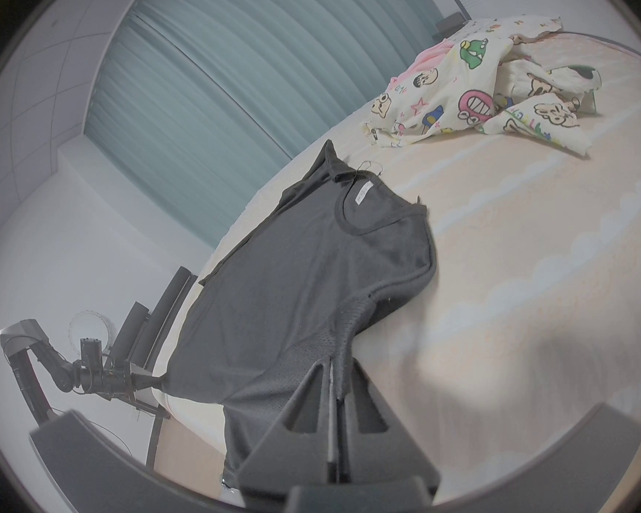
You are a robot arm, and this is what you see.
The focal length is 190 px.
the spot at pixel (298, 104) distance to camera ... 124.1 cm
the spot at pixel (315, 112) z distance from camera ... 127.3 cm
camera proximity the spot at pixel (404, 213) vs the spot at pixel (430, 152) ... The spot at pixel (404, 213)
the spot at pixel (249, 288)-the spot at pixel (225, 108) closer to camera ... The spot at pixel (249, 288)
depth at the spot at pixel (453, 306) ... 9.0 cm
